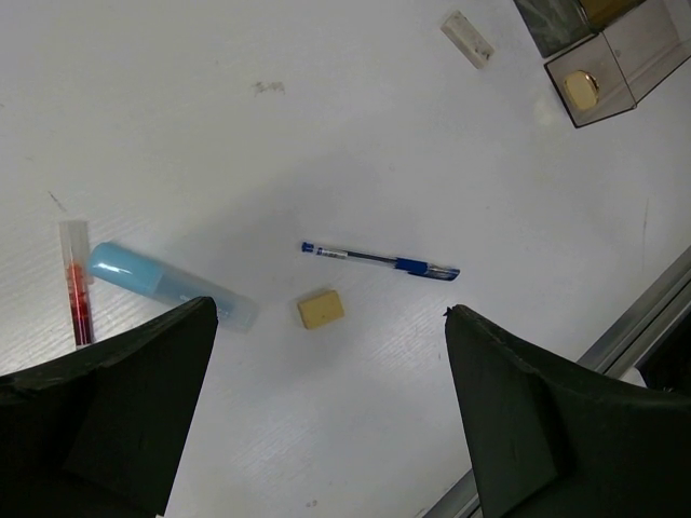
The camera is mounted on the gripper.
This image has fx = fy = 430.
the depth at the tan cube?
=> 337mm
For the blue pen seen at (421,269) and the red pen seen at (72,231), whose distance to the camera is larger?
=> The blue pen
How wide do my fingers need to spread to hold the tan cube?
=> 23mm
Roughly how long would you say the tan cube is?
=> 33mm
